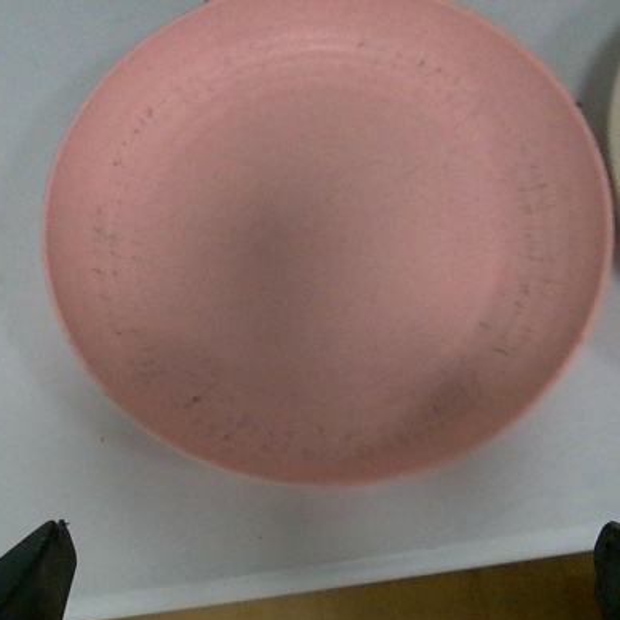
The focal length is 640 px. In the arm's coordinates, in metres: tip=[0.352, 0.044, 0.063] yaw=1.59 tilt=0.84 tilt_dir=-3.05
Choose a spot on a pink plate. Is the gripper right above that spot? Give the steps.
Pink plate: pixel (326, 232)
Going straight down, the gripper lands at: (306, 571)
Offset right in the picture ~ 0.009 m
Offset up in the picture ~ 0.141 m
Picture right, in the arm's axes = (cos(yaw), sin(yaw)) = (cos(1.59), sin(1.59)) = (-0.019, 1.000)
Picture up, in the arm's axes = (-sin(yaw), cos(yaw)) = (-1.000, -0.019)
Move = offset right * picture right + offset up * picture up = 0.009 * (-0.019, 1.000) + 0.141 * (-1.000, -0.019) = (-0.141, 0.006) m
New position = tip + move = (0.352, 0.044) + (-0.141, 0.006) = (0.211, 0.050) m
Distance to move = sqrt((-0.141)**2 + 0.006**2) = 0.141 m
Lined up (within 0.02 m)? 0.141 >= 0.02, so no
